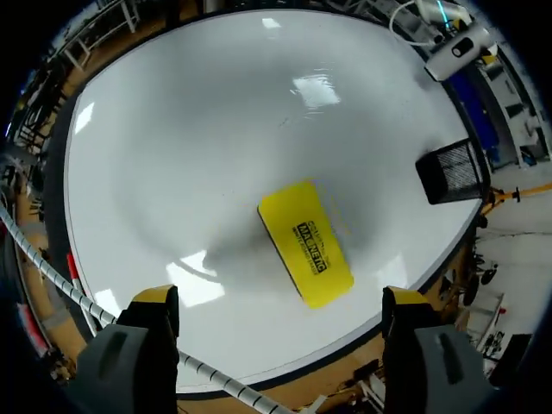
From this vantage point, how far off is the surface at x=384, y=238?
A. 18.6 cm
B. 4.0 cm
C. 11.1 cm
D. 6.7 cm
A

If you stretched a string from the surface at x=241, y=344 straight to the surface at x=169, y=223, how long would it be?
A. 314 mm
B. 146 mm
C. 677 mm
B

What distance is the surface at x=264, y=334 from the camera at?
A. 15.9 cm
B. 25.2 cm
A

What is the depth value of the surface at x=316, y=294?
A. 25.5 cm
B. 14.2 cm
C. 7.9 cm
B

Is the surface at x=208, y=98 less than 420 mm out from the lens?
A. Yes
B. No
A

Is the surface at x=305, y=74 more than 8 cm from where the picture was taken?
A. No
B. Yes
B

